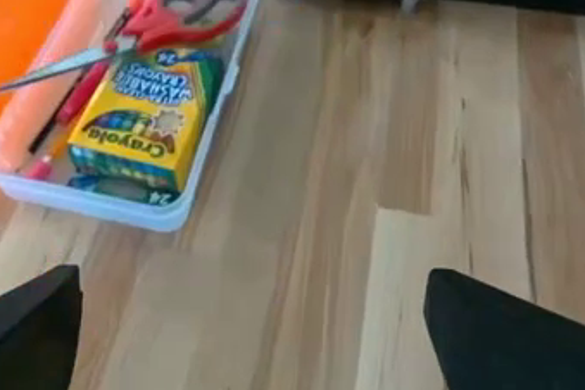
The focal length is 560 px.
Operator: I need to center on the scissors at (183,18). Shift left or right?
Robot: Left.
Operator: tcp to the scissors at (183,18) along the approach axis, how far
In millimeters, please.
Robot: 343 millimeters.
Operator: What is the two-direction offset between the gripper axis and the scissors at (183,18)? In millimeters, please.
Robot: Left by 36 millimeters; up by 40 millimeters.
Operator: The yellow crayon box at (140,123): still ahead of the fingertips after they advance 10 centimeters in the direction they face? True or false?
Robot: True.
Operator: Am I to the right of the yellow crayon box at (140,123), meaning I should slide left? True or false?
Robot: True.
